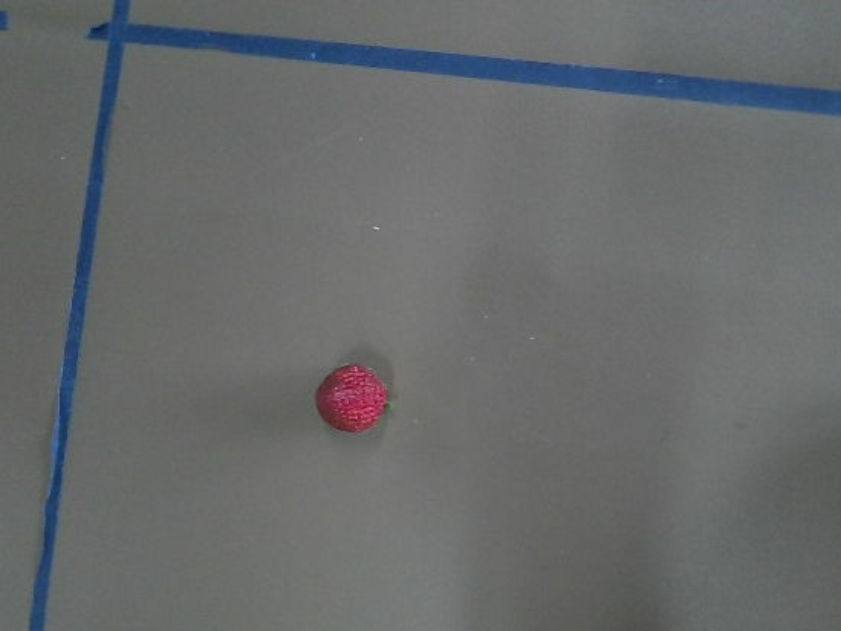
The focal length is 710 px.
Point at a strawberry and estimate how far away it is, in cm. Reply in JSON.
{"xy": [352, 396], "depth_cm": 31.2}
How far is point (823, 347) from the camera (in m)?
0.291
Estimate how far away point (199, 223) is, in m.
0.355
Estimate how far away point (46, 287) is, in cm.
37.8
